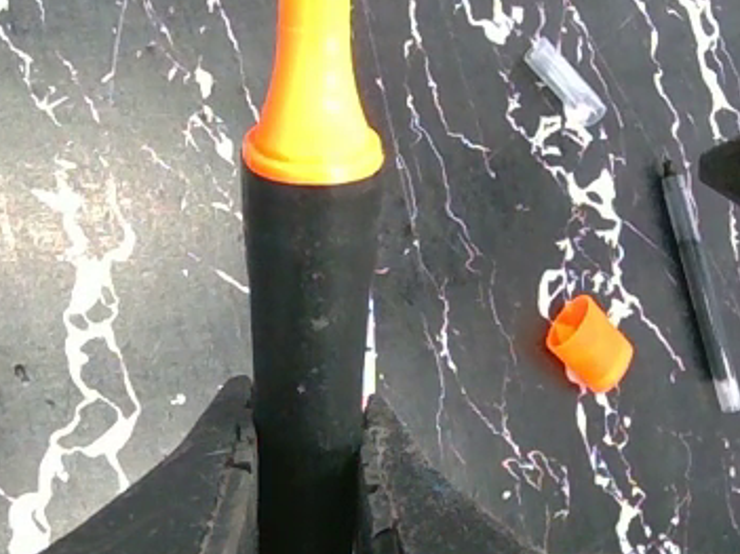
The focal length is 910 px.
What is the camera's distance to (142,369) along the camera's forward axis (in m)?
0.272

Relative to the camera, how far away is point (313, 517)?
0.119m

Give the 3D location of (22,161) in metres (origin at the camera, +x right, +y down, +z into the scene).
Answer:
(-0.100, -0.033, 0.258)

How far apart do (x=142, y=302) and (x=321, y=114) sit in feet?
0.613

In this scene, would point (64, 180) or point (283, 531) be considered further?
point (64, 180)

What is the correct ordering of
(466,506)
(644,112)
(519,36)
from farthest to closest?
(644,112) → (519,36) → (466,506)

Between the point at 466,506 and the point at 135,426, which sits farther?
the point at 135,426

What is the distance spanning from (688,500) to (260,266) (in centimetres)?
34.8

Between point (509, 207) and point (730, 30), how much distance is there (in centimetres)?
18.0

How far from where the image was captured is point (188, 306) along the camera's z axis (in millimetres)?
282

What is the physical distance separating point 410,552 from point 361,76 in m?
0.265

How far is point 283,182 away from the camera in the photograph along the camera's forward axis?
0.326 feet

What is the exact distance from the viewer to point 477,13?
0.363m

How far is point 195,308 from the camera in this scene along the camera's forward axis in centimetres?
28.3

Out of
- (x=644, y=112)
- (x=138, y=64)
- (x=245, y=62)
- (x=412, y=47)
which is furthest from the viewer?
(x=644, y=112)

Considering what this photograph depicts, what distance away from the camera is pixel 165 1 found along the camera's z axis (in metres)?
0.289

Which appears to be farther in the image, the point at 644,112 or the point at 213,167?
the point at 644,112

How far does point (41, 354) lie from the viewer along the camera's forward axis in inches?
10.05

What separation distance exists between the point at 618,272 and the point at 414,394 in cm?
11.9

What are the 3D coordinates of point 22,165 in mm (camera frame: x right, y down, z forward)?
(-100, -32, 258)

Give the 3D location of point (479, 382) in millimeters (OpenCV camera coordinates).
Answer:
(41, 40, 344)

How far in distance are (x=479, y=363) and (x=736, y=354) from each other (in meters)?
0.157

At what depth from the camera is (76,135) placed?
268 millimetres
